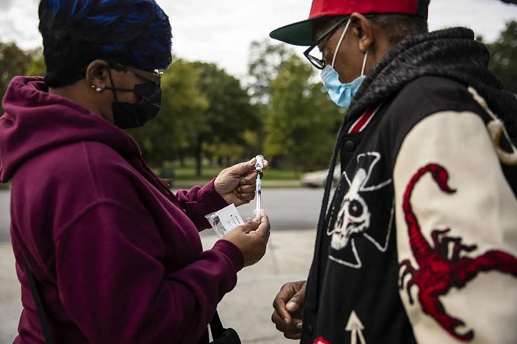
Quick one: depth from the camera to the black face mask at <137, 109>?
Approx. 110.8 cm.
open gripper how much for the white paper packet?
Approx. 5.8 cm.
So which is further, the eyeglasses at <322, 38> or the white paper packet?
The white paper packet.
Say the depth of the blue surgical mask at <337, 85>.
Approx. 116.5 cm.
